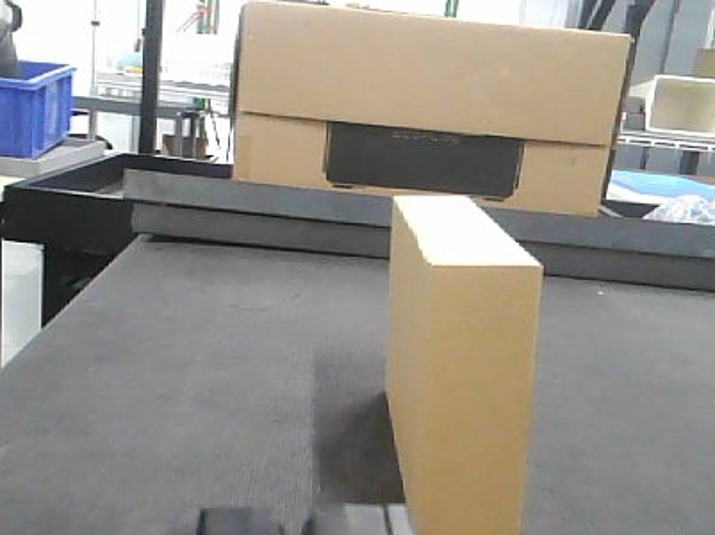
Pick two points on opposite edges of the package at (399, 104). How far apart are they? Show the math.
Actual span ≈ 45.9 cm
Edges: (236, 88), (614, 125)
Span in the image = √((614 - 236)² + (125 - 88)²) = 380 px
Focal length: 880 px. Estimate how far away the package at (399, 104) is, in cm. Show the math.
Distance = focal length · actual span / span in the image = 880 · 45.9 / 380 = 106.3 cm
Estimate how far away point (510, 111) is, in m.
1.062
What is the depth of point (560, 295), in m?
1.002
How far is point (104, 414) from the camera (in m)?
0.587
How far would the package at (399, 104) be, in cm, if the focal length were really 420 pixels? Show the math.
Distance = focal length · actual span / span in the image = 420 · 45.9 / 380 = 50.7 cm
